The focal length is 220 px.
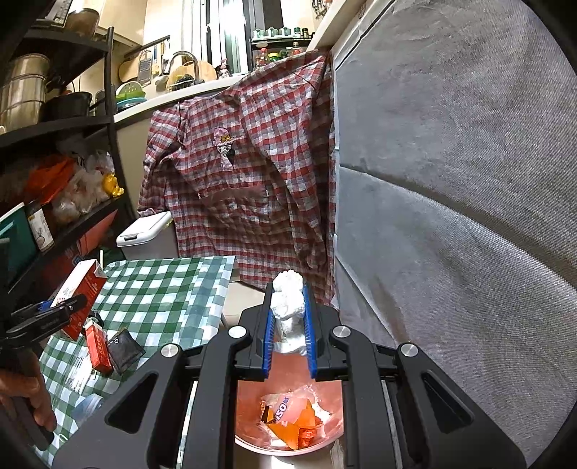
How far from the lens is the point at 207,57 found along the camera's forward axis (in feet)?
3.50

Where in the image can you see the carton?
(81,285)

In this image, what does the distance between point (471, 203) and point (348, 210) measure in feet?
0.91

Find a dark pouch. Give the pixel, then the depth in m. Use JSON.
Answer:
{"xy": [123, 348], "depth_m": 0.278}

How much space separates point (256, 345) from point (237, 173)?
0.68 m

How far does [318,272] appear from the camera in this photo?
0.64 metres

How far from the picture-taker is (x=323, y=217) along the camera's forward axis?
20.68 inches

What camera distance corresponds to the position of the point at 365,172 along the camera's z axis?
11.47 inches

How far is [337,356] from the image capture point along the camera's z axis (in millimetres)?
67

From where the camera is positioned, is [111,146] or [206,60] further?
[206,60]

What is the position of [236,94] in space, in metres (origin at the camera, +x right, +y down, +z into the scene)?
(-0.152, -0.415, 0.538)

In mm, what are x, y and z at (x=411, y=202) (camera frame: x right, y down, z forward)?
(118, -33, 188)

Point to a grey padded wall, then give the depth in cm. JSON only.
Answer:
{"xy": [451, 217], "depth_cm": 13.2}

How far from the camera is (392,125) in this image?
195 mm

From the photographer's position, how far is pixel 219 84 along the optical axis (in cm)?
63.9

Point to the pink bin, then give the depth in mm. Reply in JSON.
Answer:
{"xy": [330, 404], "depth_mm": 384}

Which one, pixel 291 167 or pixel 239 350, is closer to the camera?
pixel 239 350

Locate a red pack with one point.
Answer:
(97, 346)

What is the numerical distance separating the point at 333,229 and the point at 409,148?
0.34m

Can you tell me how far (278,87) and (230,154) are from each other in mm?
284

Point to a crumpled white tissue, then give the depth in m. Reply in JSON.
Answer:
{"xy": [287, 281], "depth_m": 0.116}

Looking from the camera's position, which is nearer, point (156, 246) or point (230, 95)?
point (230, 95)

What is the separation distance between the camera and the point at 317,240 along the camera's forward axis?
55.3cm
